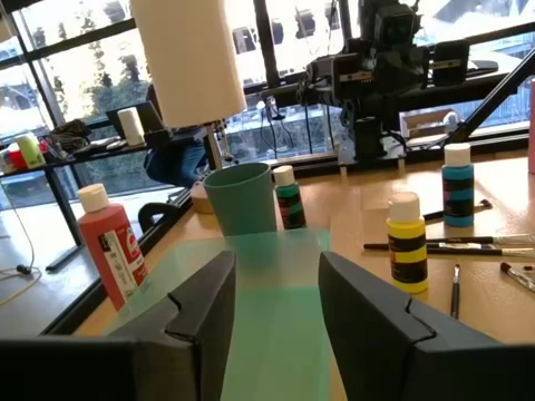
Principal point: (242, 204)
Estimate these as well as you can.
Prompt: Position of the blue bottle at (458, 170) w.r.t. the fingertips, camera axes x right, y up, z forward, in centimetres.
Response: (24.5, 5.8, 31.4)

